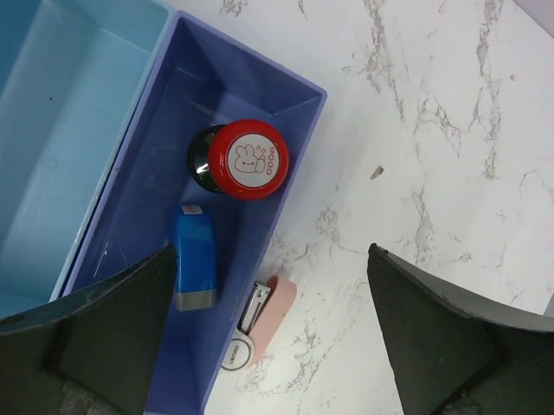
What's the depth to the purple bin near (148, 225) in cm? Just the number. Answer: 20.8
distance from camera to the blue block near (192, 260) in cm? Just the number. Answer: 17.5
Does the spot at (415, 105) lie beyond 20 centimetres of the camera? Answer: Yes.
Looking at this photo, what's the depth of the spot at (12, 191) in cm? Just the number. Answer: 18.7
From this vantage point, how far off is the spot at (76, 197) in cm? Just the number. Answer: 19.8
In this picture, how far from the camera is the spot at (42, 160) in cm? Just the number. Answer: 19.1
